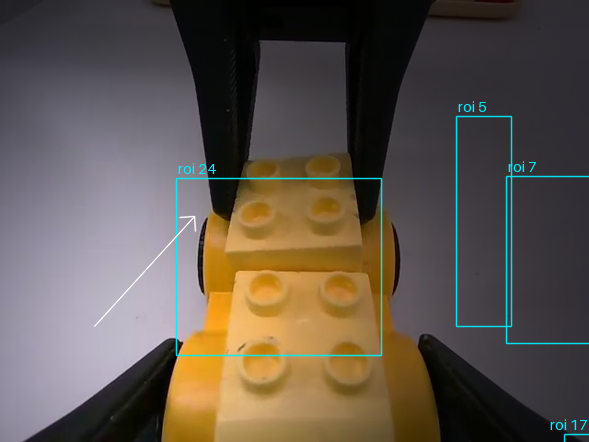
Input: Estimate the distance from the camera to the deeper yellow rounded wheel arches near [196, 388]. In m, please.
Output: ~0.071 metres
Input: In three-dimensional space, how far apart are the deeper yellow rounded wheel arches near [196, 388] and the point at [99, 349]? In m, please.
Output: ~0.060 metres
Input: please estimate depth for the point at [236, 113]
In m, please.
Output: ~0.093 metres
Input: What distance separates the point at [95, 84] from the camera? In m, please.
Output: ~0.235 metres
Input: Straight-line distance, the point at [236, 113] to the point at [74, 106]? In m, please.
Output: ~0.175 metres
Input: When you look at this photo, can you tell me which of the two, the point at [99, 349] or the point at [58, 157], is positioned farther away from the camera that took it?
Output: the point at [58, 157]
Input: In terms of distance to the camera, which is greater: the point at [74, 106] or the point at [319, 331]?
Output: the point at [74, 106]
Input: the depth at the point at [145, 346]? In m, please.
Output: ~0.114 metres
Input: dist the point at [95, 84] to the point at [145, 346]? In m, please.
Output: ~0.198 metres
